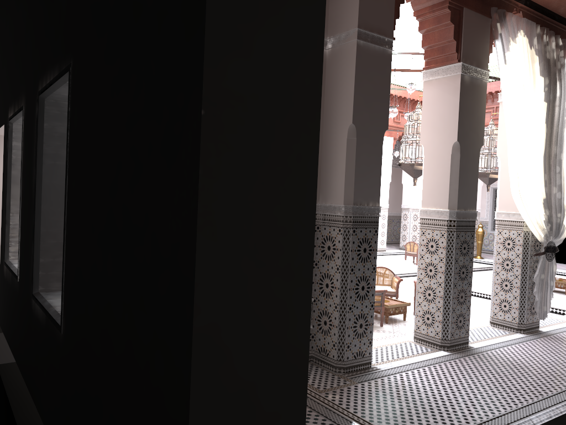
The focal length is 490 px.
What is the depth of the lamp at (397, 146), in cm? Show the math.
Edges: (401, 133), (396, 157)
True size ≈ 32.3 cm
Size in the image = sqrt((401 - 396)^2 + (157 - 133)^2) = 25 px
Depth = focal length * true size / size in the image = 490 * 32.3 / 25 = 633.1 cm
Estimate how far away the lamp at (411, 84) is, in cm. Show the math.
Edges: (411, 52), (409, 96)
True size ≈ 39.5 cm
Size in the image = sqrt((411 - 409)^2 + (96 - 52)^2) = 44 px
Depth = focal length * true size / size in the image = 490 * 39.5 / 44 = 439.9 cm
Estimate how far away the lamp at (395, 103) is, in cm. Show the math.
Edges: (396, 69), (393, 118)
True size ≈ 36.0 cm
Size in the image = sqrt((396 - 393)^2 + (118 - 69)^2) = 49 px
Depth = focal length * true size / size in the image = 490 * 36.0 / 49 = 360.0 cm
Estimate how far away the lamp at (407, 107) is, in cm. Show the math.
Edges: (410, 93), (404, 118)
True size ≈ 30.3 cm
Size in the image = sqrt((410 - 404)^2 + (118 - 93)^2) = 26 px
Depth = focal length * true size / size in the image = 490 * 30.3 / 26 = 571.0 cm
